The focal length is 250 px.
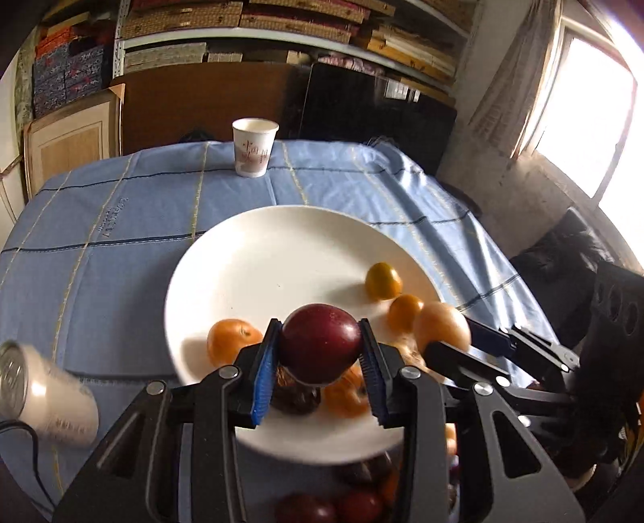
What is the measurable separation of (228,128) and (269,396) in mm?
1194

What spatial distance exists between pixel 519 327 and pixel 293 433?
19.3 centimetres

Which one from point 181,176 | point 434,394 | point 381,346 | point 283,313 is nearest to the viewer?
point 434,394

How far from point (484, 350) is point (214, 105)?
1216 millimetres

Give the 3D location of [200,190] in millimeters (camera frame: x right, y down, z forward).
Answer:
(-175, -111, 326)

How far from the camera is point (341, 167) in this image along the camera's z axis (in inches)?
18.45

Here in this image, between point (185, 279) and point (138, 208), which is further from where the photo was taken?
point (138, 208)

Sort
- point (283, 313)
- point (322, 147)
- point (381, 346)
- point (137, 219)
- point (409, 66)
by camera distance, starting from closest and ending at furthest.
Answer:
point (381, 346)
point (283, 313)
point (137, 219)
point (322, 147)
point (409, 66)

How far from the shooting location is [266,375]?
0.281 feet

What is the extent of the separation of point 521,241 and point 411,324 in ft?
4.51

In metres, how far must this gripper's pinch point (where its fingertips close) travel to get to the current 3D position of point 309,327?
0.03

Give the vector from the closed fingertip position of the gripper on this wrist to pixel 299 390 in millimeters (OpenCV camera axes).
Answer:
(-12, 49, 19)

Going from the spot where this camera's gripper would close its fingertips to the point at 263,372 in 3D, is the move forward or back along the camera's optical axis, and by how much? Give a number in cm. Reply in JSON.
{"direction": "back", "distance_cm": 4.8}

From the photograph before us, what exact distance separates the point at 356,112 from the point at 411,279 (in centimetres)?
109.3

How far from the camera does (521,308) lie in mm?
301

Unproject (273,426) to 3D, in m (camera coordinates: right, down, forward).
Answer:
(-0.030, 0.108, 0.138)

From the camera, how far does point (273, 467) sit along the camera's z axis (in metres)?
0.13

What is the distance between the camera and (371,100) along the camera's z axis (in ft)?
3.31

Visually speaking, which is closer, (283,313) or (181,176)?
(283,313)

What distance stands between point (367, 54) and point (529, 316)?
51.94 inches

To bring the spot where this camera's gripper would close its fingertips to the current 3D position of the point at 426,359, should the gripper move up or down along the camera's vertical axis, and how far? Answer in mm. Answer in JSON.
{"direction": "down", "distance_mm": 19}

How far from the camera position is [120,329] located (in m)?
0.17

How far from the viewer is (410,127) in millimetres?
1174

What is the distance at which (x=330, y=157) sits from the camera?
48.0 centimetres

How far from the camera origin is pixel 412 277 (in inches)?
10.27

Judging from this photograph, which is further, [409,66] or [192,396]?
[409,66]

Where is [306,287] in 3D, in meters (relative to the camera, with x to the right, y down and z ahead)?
(-0.013, 0.022, 0.246)
